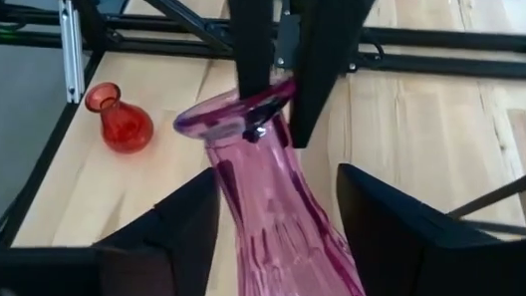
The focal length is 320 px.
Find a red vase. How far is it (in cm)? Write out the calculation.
Pixel: (128, 125)
Edges: (102, 83), (138, 150)
Size in the image = sqrt((138 - 102)**2 + (150 - 83)**2) = 76 px
Real size ~ 10.2 cm
Distance from the camera = focal length * real size / size in the image = 320 * 10.2 / 76 = 42.9 cm
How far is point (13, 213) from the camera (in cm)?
42.2
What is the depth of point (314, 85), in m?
0.08
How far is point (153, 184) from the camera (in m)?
0.43
